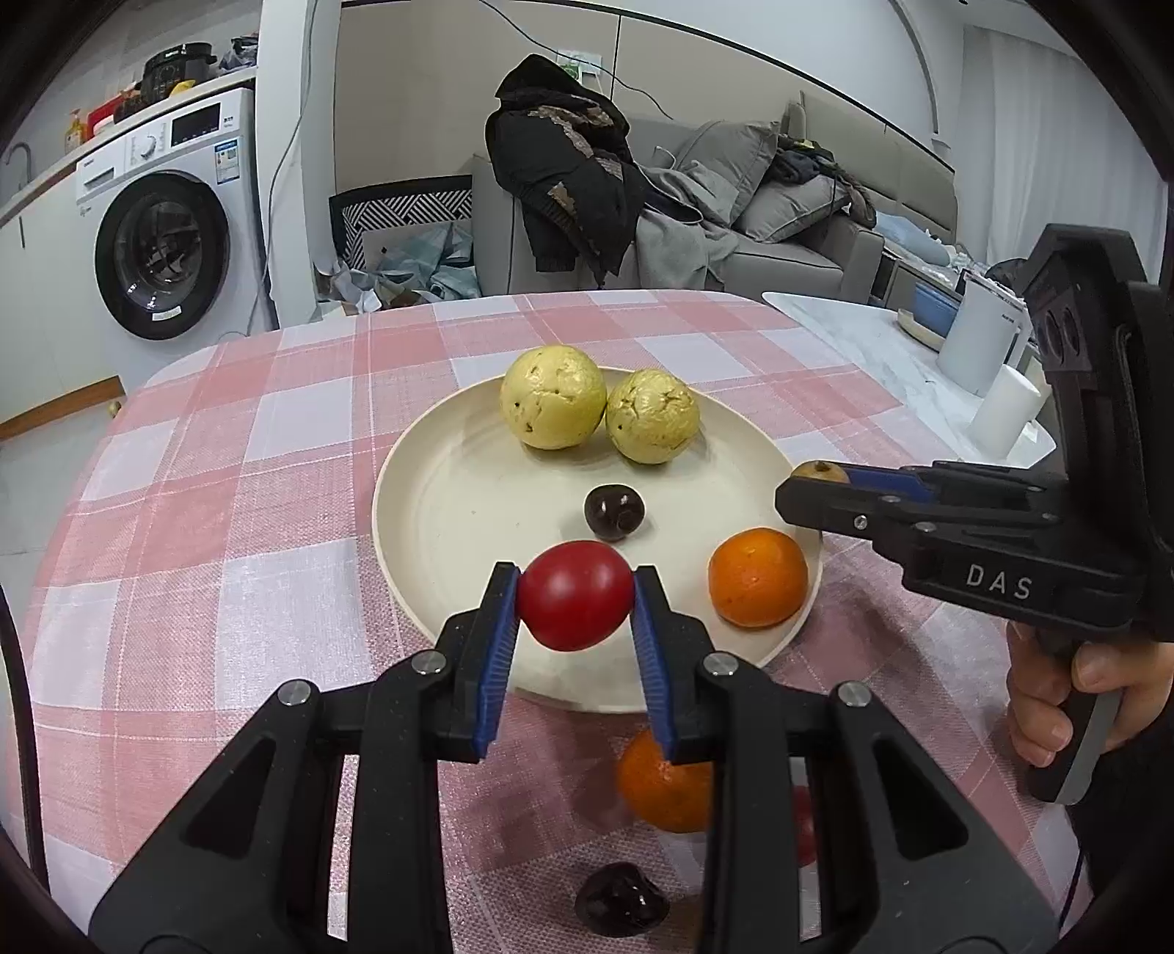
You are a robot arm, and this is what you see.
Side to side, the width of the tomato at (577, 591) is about three centimetres.
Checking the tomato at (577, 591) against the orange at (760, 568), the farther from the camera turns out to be the orange.
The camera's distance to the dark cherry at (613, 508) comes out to eighteen centimetres.
